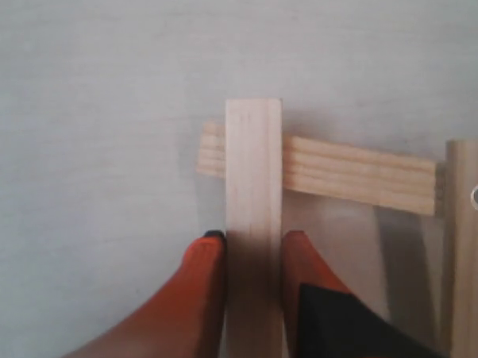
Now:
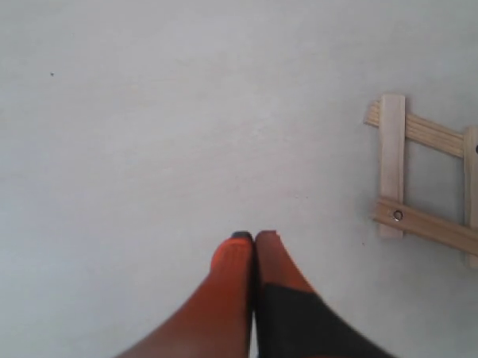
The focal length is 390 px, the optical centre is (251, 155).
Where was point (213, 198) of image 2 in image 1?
out of view
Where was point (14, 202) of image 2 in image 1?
out of view
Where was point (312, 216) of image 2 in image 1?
out of view
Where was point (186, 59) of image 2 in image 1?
out of view
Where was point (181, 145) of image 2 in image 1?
out of view
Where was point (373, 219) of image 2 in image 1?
out of view
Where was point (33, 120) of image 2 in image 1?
out of view
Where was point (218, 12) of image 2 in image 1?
out of view
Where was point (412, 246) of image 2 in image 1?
out of view
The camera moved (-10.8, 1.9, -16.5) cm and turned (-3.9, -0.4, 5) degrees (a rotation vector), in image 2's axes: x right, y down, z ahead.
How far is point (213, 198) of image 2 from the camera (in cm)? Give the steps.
Match in image 1: out of view, so can't triangulate
Depth by eye ≈ 27.7 cm
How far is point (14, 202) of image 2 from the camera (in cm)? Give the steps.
Match in image 1: out of view, so can't triangulate
Depth by eye ≈ 25.3 cm
